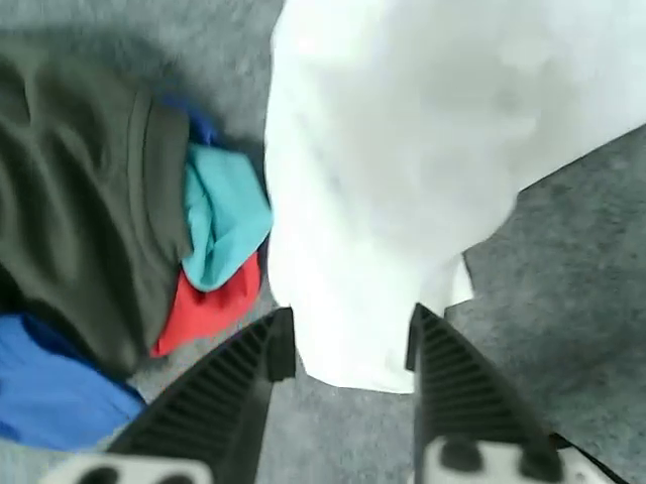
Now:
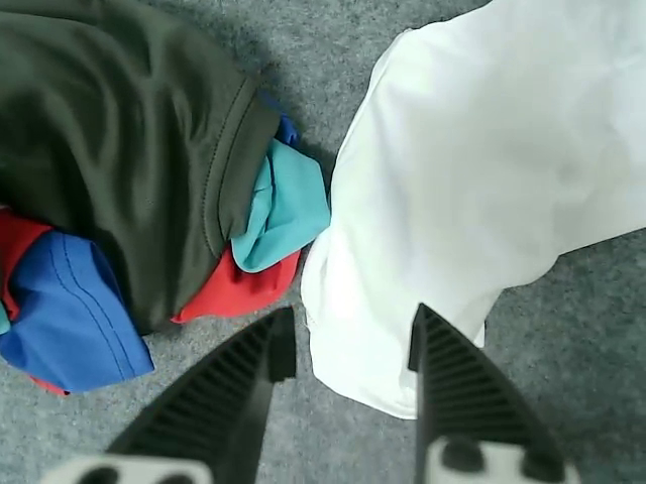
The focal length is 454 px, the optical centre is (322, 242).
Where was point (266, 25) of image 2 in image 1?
[149, 22]
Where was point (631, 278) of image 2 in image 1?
[611, 185]
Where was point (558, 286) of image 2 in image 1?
[538, 213]
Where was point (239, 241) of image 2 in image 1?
[190, 260]
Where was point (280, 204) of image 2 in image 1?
[219, 211]
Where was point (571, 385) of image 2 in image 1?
[576, 312]
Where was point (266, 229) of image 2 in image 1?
[215, 239]
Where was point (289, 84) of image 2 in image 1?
[194, 78]
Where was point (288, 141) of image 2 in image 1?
[208, 141]
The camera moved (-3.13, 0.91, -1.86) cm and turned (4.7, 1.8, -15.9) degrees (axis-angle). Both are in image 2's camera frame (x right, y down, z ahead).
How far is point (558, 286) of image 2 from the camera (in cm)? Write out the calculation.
In image 1: (538, 213)
Lens distortion: small
With the camera's turn undone = (538, 213) rotated by (-4.7, -1.8, 15.9) degrees = (516, 308)
Shift in x = 516 − 558 = -42 px
Pixels from centre = 516 − 322 = 194 px
Depth = (focal length × move right − pixels from centre × move ahead) / shift = (454 × (-3.13) − 194 × (-1.86)) / (-42) = (-1421.02 − (-360.84)) / (-42) = -1060.18 / (-42) = 25.2 cm
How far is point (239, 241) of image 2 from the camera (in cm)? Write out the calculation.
In image 1: (190, 260)
Lens distortion: small
With the camera's turn undone = (190, 260) rotated by (-4.7, -1.8, 15.9) degrees = (169, 258)
Shift in x = 169 − 239 = -70 px
Pixels from centre = 169 − 322 = -153 px
Depth = (focal length × move right − pixels from centre × move ahead) / shift = (454 × (-3.13) − (-153) × (-1.86)) / (-70) = (-1421.02 − 284.58) / (-70) = -1705.6 / (-70) = 24.4 cm
